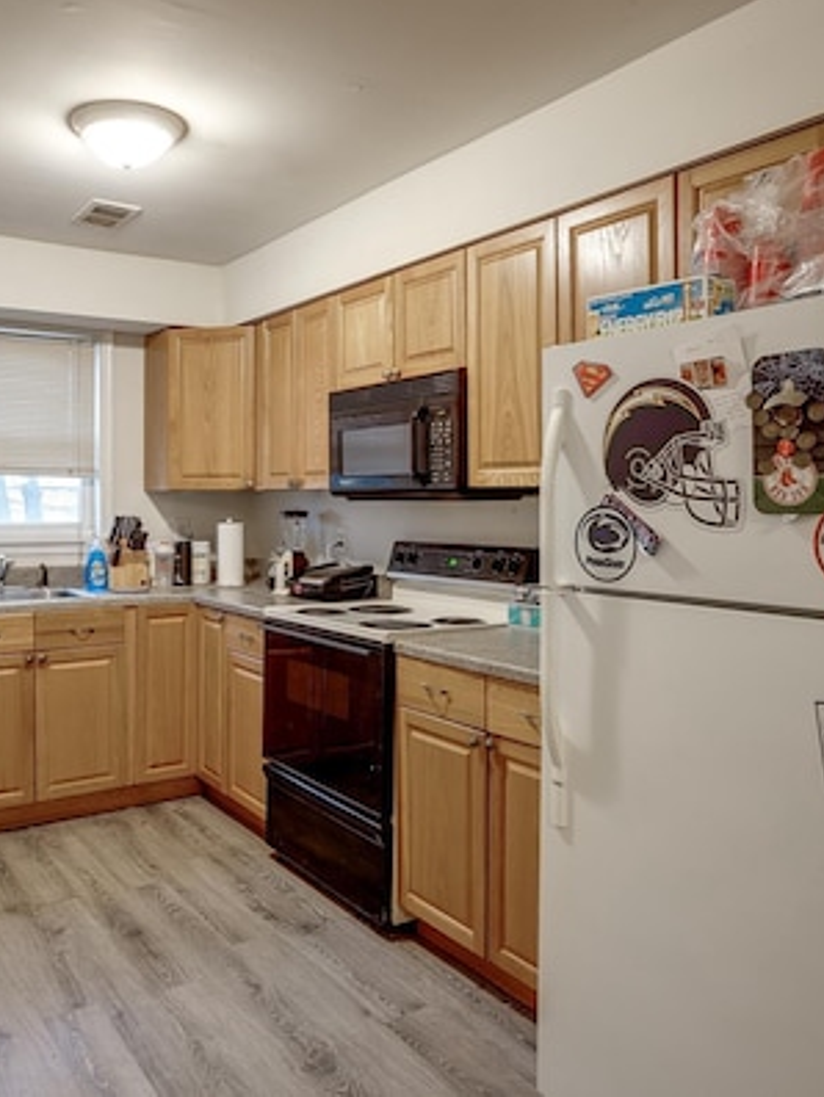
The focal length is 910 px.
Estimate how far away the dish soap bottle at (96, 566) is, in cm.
431.2
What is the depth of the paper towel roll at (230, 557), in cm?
445.7
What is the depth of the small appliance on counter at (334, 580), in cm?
373.0
